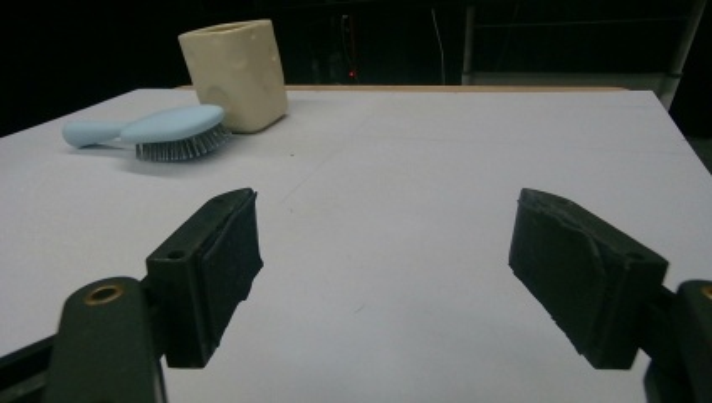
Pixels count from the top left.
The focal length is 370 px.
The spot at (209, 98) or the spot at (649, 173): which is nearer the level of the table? spot at (649, 173)
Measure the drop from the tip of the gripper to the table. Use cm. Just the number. 7.7
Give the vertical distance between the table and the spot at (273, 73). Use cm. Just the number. 5.6
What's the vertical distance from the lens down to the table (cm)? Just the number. 14.3
